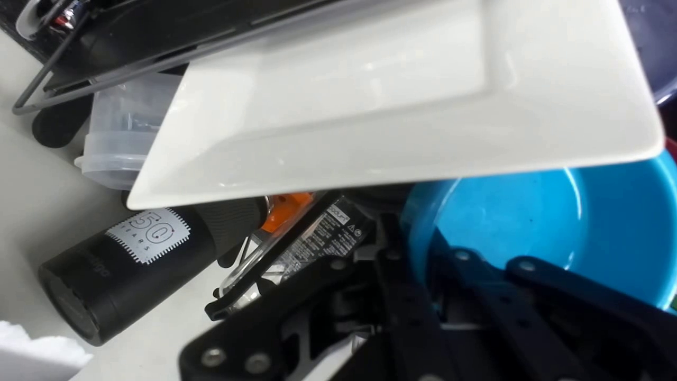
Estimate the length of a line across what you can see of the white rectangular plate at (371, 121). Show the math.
Physical size ≈ 18.4 cm
Edge pixels: (168, 112), (640, 66)
Size in pixels = √((640 - 168)² + (112 - 66)²) = 474 px
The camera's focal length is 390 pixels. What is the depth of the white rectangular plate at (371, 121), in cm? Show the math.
Distance = focal length × physical size / size in pixels = 390 × 18.4 / 474 = 15.1 cm
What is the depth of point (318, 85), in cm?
16.9
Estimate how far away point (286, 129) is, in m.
0.164
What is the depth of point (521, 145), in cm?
10.5
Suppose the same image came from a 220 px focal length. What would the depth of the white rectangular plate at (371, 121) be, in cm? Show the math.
Distance = focal length × physical size / size in pixels = 220 × 18.4 / 474 = 8.5 cm
